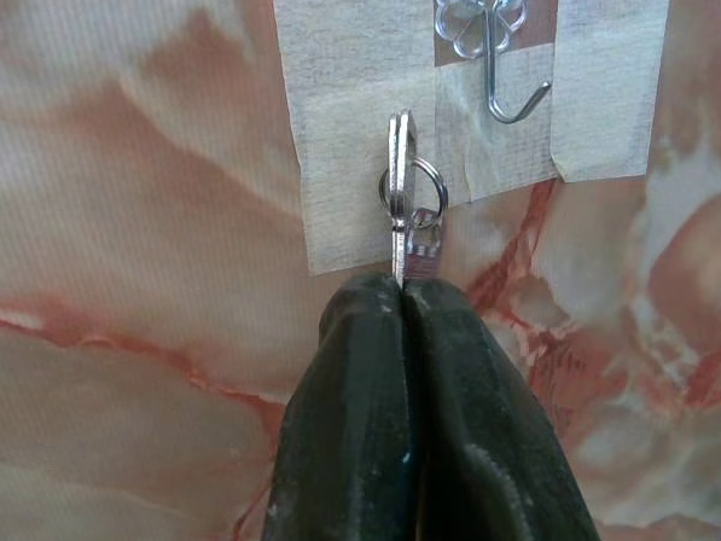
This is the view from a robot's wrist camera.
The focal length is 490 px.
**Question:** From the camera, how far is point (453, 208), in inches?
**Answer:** Somewhere near 4.7 in.

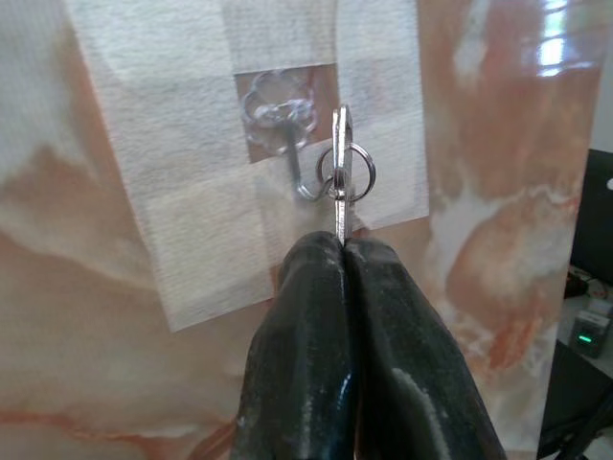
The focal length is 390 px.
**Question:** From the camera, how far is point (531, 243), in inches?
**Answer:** Somewhere near 7.4 in.

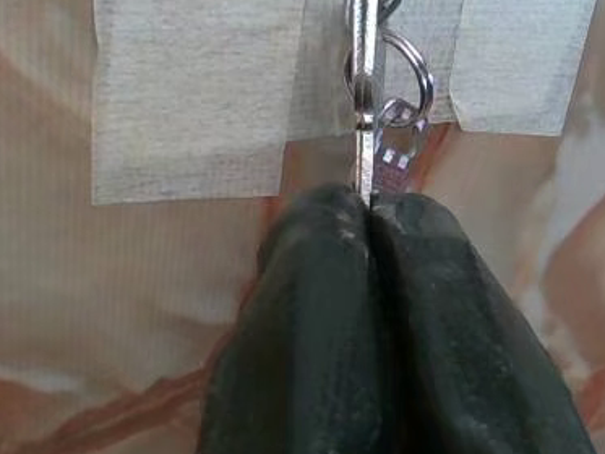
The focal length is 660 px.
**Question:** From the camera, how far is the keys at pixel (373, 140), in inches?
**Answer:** Somewhere near 4.6 in.

